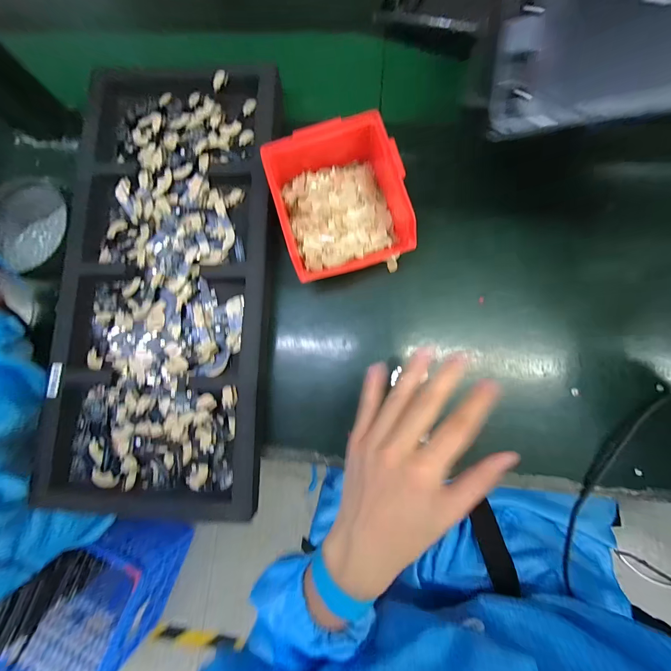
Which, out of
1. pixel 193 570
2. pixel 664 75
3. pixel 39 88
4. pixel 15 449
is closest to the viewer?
pixel 664 75

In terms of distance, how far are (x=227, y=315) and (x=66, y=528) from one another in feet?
1.552

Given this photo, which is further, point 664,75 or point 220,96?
point 220,96

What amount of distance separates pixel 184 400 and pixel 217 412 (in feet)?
0.126

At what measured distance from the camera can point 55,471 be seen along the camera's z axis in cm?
30.0

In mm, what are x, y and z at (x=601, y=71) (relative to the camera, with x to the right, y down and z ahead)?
(187, -186, 212)

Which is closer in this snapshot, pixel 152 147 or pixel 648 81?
pixel 648 81

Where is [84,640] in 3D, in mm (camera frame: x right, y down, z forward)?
(-694, 843, 831)

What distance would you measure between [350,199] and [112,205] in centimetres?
26.9

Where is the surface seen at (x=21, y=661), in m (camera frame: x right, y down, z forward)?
(-0.760, 0.790, 0.729)

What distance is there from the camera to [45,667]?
749mm

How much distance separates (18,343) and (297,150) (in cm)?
34.3

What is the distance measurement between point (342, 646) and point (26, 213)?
551 millimetres

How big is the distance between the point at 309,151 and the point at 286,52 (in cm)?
15.4

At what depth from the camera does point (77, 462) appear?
315 millimetres

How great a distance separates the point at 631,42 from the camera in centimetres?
20.6

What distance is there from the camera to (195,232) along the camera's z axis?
33.4 cm

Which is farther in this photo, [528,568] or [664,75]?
[528,568]

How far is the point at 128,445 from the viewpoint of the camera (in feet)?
0.996

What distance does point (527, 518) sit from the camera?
403 millimetres

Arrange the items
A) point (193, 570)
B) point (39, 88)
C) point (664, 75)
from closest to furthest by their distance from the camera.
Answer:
1. point (664, 75)
2. point (39, 88)
3. point (193, 570)

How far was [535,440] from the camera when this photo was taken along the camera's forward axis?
30.2 cm

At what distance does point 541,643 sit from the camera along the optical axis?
0.778ft
